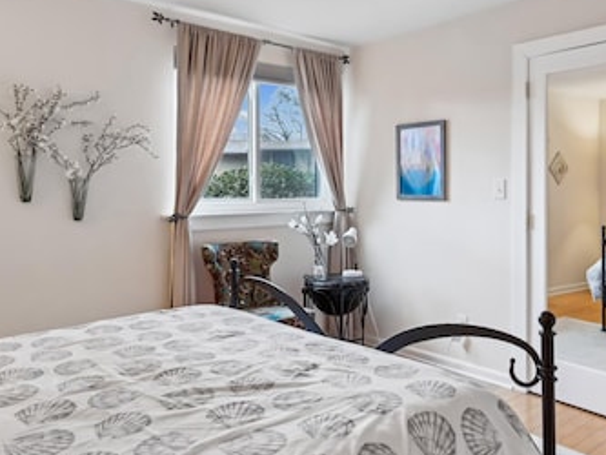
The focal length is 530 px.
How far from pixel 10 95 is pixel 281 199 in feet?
6.61

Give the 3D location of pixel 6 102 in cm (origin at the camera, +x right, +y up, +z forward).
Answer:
(-167, 72, 306)

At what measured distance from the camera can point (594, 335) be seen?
10.2 feet

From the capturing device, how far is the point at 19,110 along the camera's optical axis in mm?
3063

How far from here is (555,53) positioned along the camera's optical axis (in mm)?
3129

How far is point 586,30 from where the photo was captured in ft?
9.71

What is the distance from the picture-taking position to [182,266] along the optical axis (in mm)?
3655

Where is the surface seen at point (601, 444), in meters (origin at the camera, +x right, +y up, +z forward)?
(1.55, -1.12, 2.75)

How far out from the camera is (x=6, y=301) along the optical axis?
122 inches

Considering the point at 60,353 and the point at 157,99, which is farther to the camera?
the point at 157,99

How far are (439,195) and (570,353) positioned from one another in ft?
4.48

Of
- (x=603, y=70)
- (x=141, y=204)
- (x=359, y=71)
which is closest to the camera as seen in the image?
(x=603, y=70)

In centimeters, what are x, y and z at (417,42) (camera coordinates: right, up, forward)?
(90, 145, 399)

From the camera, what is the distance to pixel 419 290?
162 inches

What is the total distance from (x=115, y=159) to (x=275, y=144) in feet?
4.30

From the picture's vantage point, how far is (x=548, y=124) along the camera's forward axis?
322 centimetres

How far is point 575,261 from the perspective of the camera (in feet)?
10.4

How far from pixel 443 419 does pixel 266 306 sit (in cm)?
256

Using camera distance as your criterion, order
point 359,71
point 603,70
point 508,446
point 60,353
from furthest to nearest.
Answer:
1. point 359,71
2. point 603,70
3. point 60,353
4. point 508,446

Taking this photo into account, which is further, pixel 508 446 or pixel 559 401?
pixel 559 401

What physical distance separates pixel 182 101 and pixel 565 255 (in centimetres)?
268

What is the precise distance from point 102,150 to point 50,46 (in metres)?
0.67

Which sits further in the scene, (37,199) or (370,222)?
(370,222)
